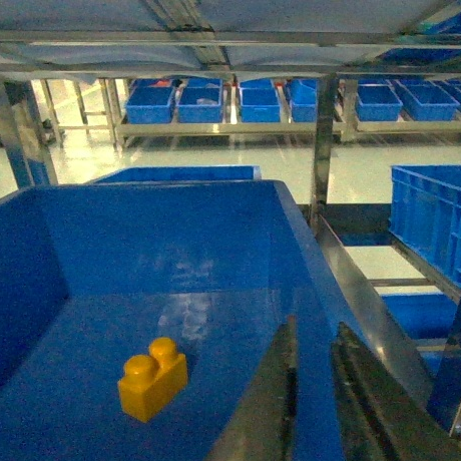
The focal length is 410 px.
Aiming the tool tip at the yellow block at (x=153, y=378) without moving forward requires 5 in left and 9 in down.
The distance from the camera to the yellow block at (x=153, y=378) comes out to 15 in.
